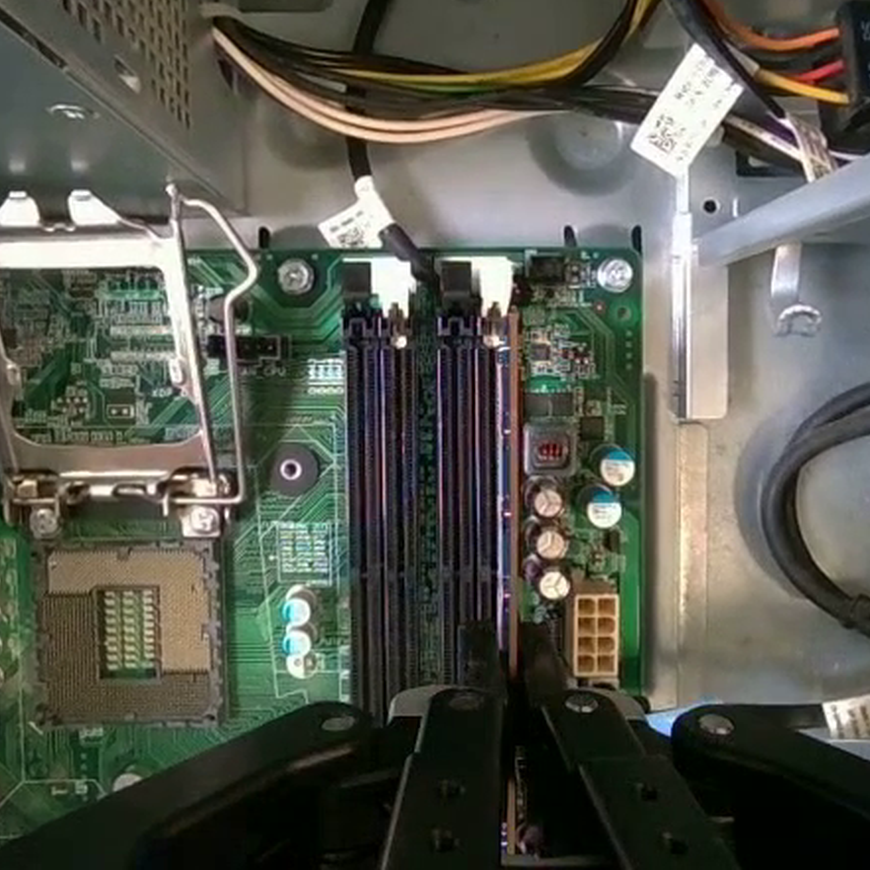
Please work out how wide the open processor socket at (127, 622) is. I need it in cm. 4.0 centimeters
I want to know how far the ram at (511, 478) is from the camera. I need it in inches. 6.7 inches
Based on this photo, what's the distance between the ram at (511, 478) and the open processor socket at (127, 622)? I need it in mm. 94 millimeters
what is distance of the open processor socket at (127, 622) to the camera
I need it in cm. 17.7 centimeters
